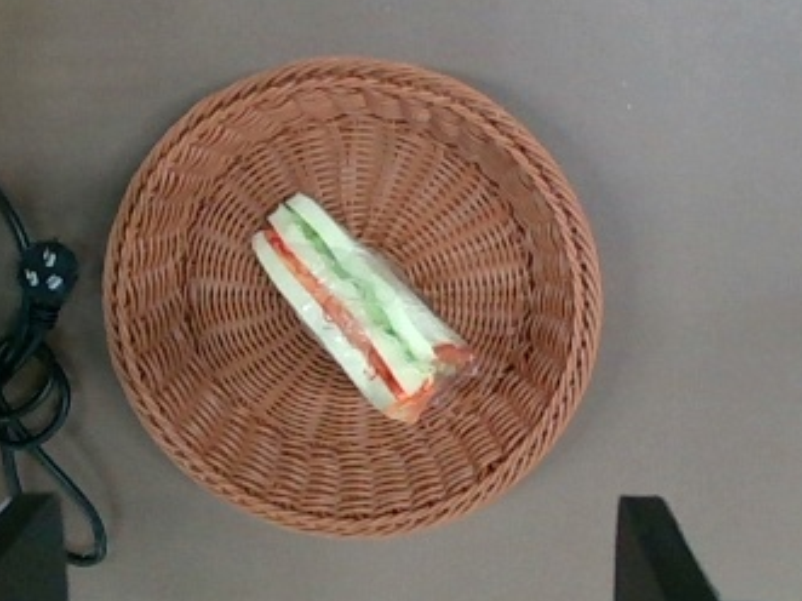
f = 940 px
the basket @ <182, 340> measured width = 29 centimetres
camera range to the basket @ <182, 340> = 59 centimetres
